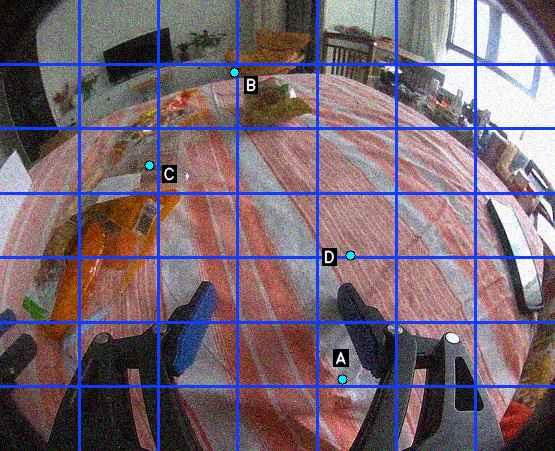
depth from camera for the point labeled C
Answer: 15.0 centimetres
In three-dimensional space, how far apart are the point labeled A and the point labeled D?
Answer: 8.1 centimetres
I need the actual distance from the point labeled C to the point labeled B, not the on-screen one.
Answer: 275.1 centimetres
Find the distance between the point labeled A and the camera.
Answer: 9.1 centimetres
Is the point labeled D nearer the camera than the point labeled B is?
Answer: Yes
